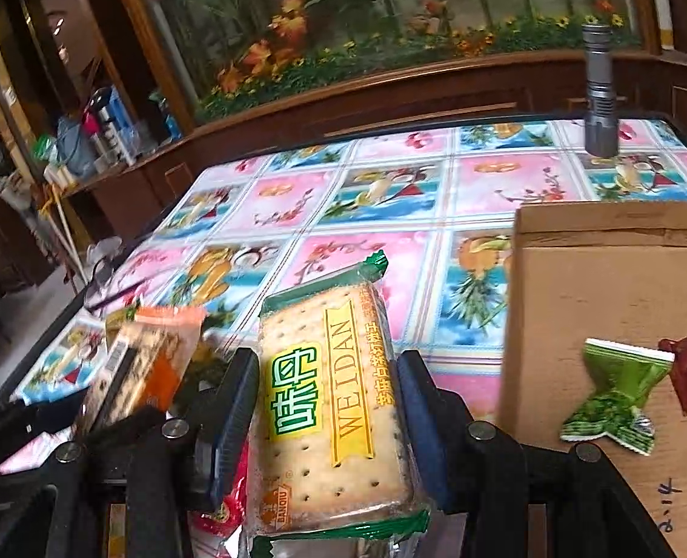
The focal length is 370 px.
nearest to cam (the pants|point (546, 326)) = No pants in this image.
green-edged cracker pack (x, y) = (331, 412)
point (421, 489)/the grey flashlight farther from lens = The grey flashlight.
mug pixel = Mug not visible.
